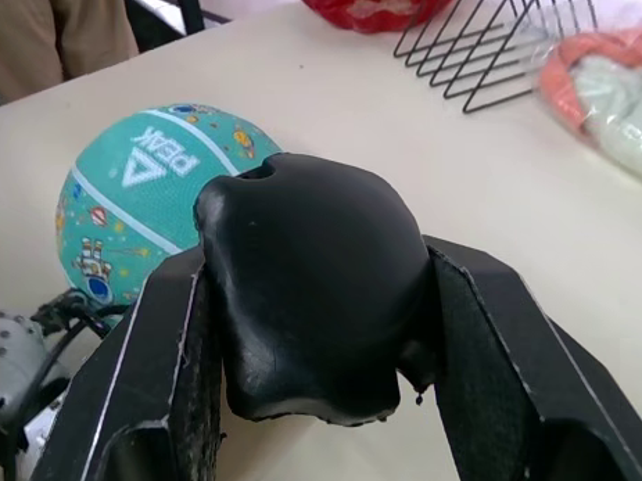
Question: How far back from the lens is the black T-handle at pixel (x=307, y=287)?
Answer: 7.8 centimeters or so.

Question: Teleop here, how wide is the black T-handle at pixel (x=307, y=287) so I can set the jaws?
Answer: Close to 3.3 centimeters.

